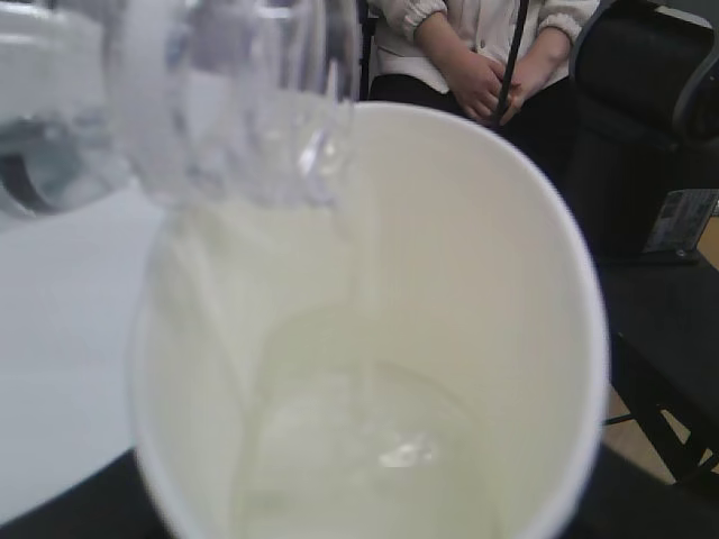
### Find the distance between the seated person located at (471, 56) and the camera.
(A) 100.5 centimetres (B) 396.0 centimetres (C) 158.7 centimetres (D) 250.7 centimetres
A

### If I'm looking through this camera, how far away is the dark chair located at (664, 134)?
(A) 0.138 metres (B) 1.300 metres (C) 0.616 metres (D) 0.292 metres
D

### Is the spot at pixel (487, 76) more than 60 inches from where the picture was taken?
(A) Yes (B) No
B

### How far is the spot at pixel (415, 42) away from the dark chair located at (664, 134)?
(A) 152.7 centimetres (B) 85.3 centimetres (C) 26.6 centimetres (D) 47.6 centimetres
B

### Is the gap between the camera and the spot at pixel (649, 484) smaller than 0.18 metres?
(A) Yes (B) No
A

